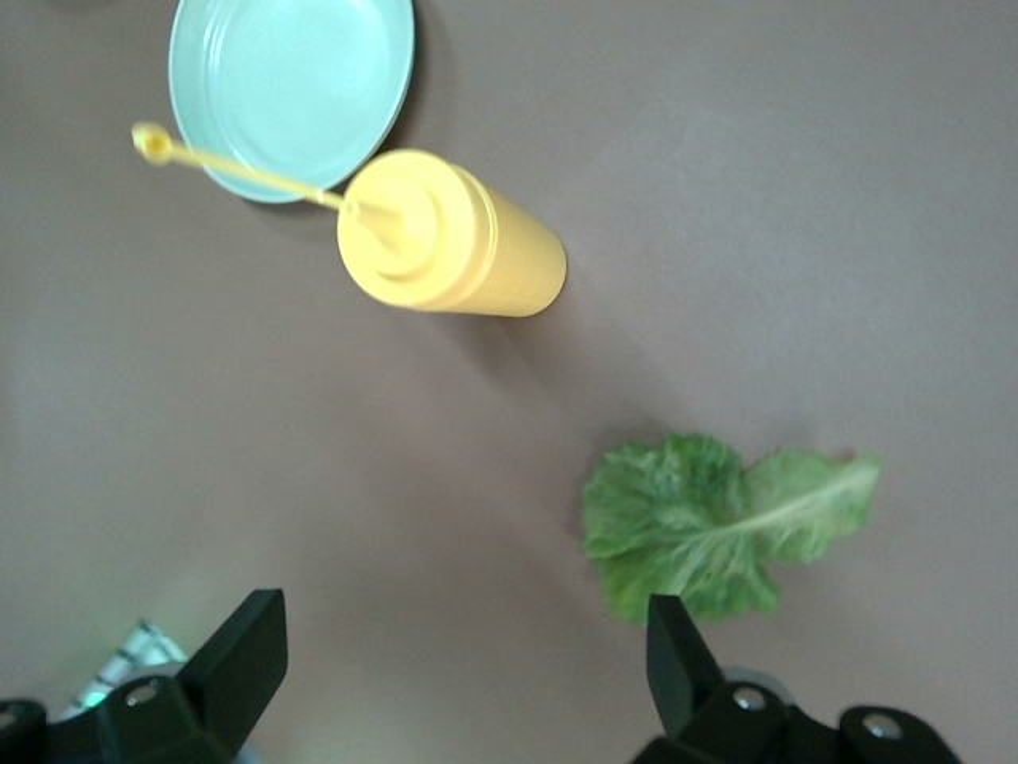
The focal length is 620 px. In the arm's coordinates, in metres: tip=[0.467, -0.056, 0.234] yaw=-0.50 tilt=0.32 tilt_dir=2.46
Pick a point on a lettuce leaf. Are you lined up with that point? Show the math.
Lettuce leaf: at (687, 524)
Going straight down, the gripper lands at: (607, 458)
Gap right in the image: about 0.048 m
Gap up in the image: about -0.035 m
Image right, in the arm's axes = (cos(yaw), sin(yaw)) = (cos(-0.50), sin(-0.50)) = (0.878, -0.479)
Image up, in the arm's axes = (-sin(yaw), cos(yaw)) = (0.479, 0.878)
Move = gap right * image right + gap up * image up = 0.048 * (0.878, -0.479) + (-0.035) * (0.479, 0.878) = (0.025, -0.054) m
New position = tip + move = (0.467, -0.056) + (0.025, -0.054) = (0.492, -0.110) m
Distance to move = sqrt(0.025^2 + (-0.054)^2) = 0.060 m
Lined up (within 0.02 m)? 0.060 >= 0.02, so no
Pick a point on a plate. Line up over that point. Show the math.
Plate: at (288, 88)
Going straight down, the gripper lands at: (607, 458)
Gap right in the image: about -0.229 m
Gap up in the image: about 0.258 m
Image right, in the arm's axes = (cos(yaw), sin(yaw)) = (cos(-0.50), sin(-0.50)) = (0.878, -0.479)
Image up, in the arm's axes = (-sin(yaw), cos(yaw)) = (0.479, 0.878)
Move = gap right * image right + gap up * image up = -0.229 * (0.878, -0.479) + 0.258 * (0.479, 0.878) = (-0.077, 0.336) m
New position = tip + move = (0.467, -0.056) + (-0.077, 0.336) = (0.390, 0.280) m
Distance to move = sqrt((-0.077)^2 + 0.336^2) = 0.345 m
Lined up already (within 0.02 m)? 0.345 >= 0.02, so no
